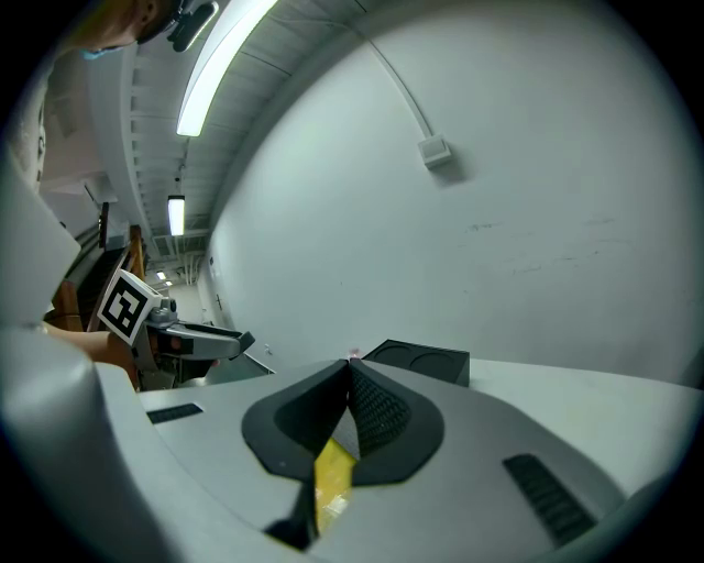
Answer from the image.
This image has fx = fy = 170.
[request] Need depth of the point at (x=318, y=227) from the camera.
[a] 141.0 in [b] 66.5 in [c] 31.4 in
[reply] c
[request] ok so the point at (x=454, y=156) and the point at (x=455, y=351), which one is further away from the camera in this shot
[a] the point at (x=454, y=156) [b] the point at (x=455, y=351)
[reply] a
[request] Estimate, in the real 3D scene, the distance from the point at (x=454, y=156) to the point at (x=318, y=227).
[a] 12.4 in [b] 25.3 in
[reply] b
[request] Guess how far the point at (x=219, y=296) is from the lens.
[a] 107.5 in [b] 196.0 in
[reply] a
